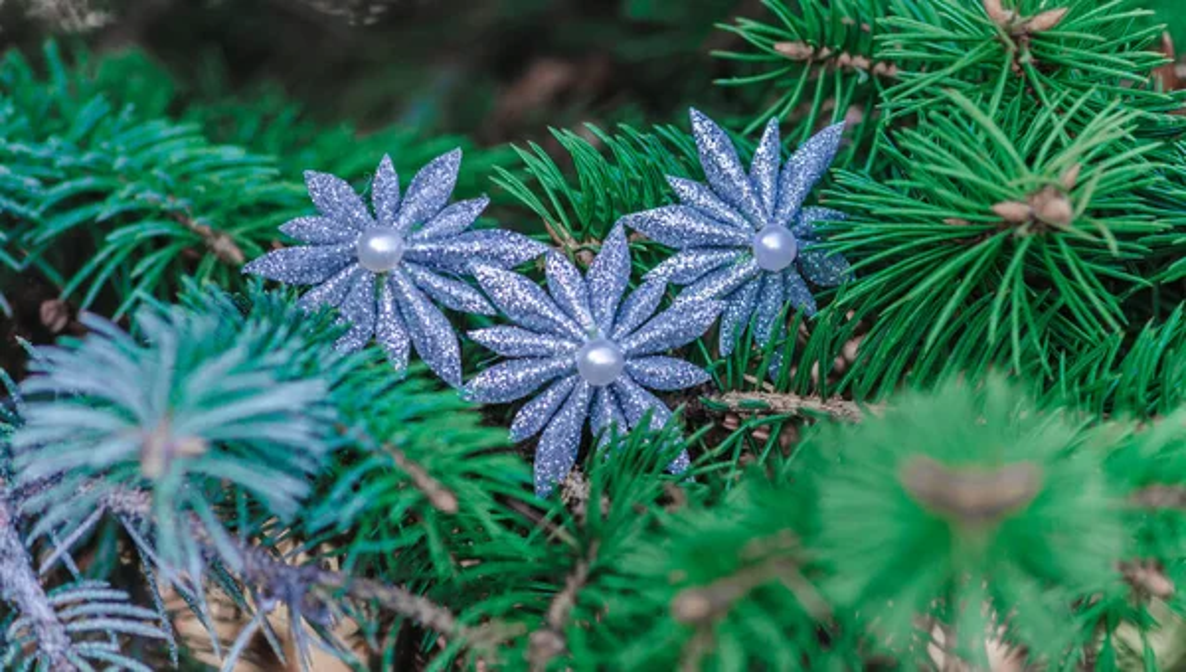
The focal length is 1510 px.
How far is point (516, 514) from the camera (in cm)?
26.4
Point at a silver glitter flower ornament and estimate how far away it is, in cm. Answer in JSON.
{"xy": [394, 261], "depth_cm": 28.0}
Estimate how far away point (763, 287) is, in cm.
28.8
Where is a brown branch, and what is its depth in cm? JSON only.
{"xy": [791, 406], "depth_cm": 27.9}
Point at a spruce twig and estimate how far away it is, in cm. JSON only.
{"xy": [321, 580], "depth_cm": 23.6}
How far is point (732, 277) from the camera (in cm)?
28.6
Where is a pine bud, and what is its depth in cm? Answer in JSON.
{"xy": [971, 489], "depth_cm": 20.0}
